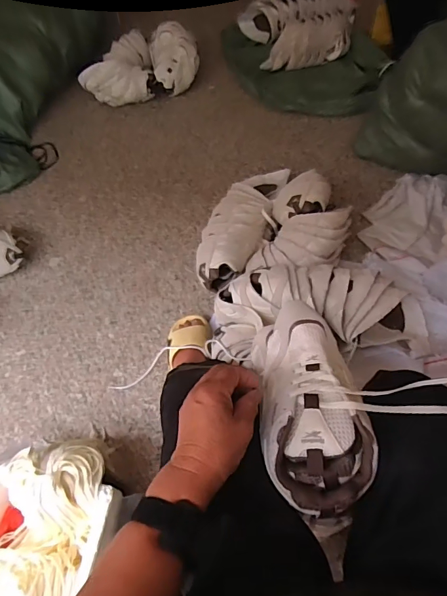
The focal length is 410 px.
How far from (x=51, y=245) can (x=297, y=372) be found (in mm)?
965

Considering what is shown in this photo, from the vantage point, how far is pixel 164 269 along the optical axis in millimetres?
1122

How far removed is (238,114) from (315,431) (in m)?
1.326

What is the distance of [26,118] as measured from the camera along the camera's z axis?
4.608 ft

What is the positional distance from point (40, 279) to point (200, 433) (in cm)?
91.0

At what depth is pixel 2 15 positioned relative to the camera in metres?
1.359

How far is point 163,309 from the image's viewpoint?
1.049 m

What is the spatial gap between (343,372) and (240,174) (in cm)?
98.1

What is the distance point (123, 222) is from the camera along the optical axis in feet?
4.053

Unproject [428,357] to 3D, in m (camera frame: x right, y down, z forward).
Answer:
(0.450, 0.130, 0.897)

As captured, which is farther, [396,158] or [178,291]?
[396,158]

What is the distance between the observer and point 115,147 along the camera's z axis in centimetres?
138.9

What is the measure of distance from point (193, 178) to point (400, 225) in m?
0.633

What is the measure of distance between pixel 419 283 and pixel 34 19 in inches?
60.40

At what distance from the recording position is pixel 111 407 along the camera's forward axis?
92.0 centimetres

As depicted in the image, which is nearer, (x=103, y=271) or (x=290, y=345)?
(x=290, y=345)

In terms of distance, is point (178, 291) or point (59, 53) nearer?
point (178, 291)

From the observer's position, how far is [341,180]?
49.50 inches

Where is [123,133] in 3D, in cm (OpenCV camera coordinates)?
(-35.1, -57.9, 143.6)

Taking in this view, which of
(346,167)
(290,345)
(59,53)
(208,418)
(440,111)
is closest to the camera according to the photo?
(208,418)

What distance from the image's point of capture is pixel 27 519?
2.199 feet

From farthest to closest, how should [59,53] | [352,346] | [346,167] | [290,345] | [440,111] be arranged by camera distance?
[59,53] > [346,167] > [440,111] > [352,346] > [290,345]

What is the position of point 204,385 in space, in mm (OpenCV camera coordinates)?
(-19, 84, 394)
